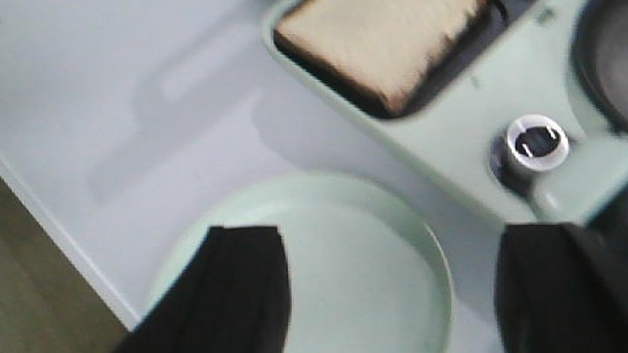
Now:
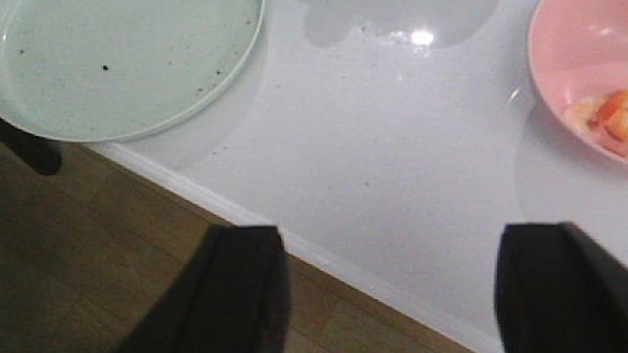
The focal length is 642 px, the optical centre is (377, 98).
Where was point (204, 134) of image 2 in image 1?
out of view
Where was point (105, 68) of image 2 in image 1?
out of view
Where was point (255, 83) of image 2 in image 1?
out of view
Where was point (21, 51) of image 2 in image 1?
hidden
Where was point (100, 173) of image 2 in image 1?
hidden
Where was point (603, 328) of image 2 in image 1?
on the gripper
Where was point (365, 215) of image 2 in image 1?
out of view
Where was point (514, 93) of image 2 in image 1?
out of view
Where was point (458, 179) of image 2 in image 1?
out of view
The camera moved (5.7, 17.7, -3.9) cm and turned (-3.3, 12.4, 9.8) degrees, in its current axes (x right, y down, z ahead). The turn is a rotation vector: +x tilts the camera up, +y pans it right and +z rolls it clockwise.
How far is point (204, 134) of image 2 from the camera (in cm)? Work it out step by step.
Match in image 1: out of view, so can't triangulate
Depth ≈ 38.4 cm
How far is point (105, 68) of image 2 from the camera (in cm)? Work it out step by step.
Match in image 1: out of view, so can't triangulate
Depth ≈ 40.2 cm
